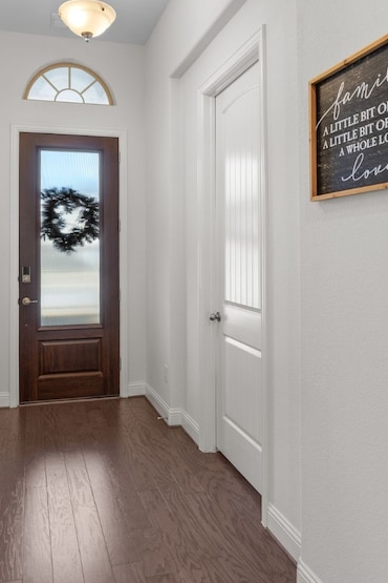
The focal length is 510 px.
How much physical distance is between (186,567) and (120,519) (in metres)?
0.45

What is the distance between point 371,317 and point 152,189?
8.95 ft

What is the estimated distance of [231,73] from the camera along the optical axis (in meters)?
2.64

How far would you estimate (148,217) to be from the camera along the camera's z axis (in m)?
4.11

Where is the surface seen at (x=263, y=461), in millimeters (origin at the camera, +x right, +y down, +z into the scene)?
(299, 738, 2361)

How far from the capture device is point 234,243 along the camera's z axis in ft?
9.27

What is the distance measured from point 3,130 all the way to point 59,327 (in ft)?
5.37

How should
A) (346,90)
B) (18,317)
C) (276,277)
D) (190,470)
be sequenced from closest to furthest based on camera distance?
1. (346,90)
2. (276,277)
3. (190,470)
4. (18,317)

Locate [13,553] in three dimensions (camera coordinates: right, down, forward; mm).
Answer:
(-749, 1063, 2147)

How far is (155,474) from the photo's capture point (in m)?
2.86

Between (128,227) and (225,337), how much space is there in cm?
156

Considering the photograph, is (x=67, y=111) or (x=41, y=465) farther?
(x=67, y=111)

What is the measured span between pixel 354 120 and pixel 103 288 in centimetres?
297

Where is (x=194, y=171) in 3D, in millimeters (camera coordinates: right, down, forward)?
(0, -774, 3214)

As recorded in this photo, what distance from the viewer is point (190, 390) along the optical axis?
3.46 m

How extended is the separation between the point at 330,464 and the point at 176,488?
1168 millimetres

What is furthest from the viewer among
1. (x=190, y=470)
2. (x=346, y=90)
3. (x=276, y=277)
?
(x=190, y=470)

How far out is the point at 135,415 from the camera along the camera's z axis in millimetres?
3841

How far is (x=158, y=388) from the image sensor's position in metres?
3.95

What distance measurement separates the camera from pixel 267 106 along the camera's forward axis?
2230 millimetres

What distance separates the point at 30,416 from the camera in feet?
12.5

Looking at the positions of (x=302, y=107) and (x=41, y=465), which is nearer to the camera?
(x=302, y=107)
